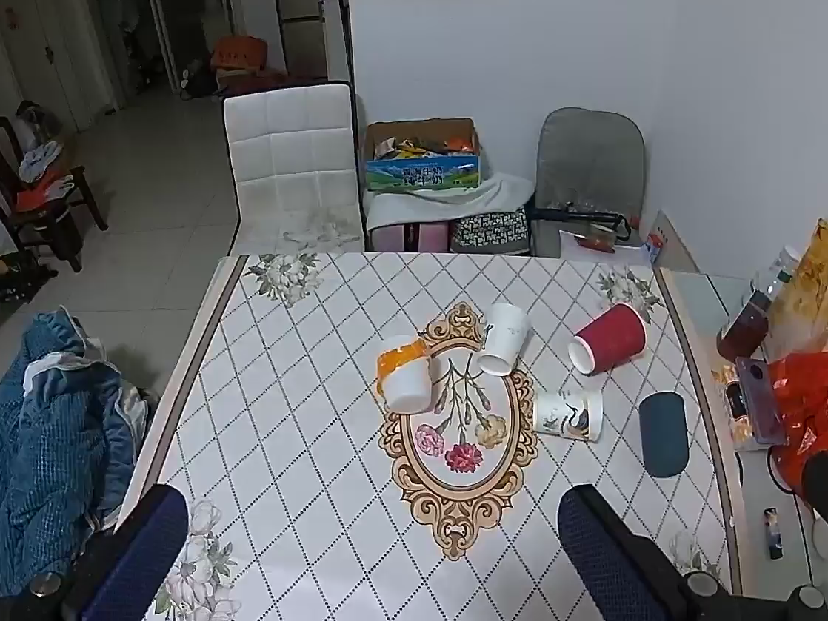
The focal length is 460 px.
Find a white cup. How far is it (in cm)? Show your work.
Position in the image: (508, 323)
Opposite edges: (496, 376), (511, 304)
Size in pixels = sqrt((511 - 496)**2 + (376 - 304)**2) = 74 px
Real size ~ 9.8 cm
Depth = focal length * real size / size in pixels = 460 * 9.8 / 74 = 60.9 cm
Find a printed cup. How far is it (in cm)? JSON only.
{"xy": [574, 414], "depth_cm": 48.9}
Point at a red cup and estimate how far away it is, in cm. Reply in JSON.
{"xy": [615, 337], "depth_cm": 54.7}
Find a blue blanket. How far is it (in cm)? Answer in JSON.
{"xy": [31, 474], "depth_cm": 73.9}
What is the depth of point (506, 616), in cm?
40.0
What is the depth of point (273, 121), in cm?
113.1
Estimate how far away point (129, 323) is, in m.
1.665
